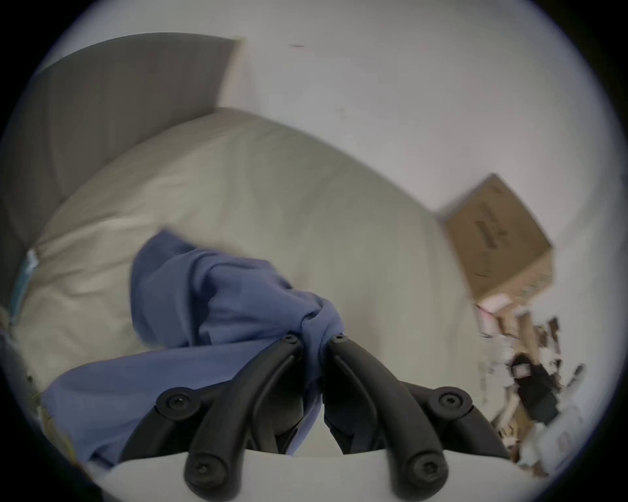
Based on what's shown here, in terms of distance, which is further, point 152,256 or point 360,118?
point 360,118

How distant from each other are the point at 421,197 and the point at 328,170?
667 mm

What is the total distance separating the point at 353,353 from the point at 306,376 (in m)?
0.035

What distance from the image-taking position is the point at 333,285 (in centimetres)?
35.9

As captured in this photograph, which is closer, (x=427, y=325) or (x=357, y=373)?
(x=357, y=373)

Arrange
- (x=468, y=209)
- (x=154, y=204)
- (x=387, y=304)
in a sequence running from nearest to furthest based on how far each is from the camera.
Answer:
1. (x=154, y=204)
2. (x=387, y=304)
3. (x=468, y=209)

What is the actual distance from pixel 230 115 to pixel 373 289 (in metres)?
0.910

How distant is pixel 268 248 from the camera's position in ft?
1.112

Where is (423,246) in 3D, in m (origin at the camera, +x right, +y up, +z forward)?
(0.428, 0.021, 0.654)

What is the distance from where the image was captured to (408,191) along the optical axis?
3.114 feet

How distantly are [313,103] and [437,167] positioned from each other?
72.2cm

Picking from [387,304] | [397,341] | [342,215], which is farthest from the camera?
[342,215]

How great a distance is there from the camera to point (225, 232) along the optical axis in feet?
1.035

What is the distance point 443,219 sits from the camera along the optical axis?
104.1 centimetres

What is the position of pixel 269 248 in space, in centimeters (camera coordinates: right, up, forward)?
(-8.4, 0.6, 34.0)

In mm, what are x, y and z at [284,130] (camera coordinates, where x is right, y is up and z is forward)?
(-135, 555, 728)

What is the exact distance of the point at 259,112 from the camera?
71.7cm

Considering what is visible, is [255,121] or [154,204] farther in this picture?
[255,121]

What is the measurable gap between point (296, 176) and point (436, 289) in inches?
22.92

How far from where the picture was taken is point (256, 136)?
0.589m

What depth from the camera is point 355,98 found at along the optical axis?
0.633 meters

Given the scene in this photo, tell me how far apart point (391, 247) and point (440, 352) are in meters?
0.347

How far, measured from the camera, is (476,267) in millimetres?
717
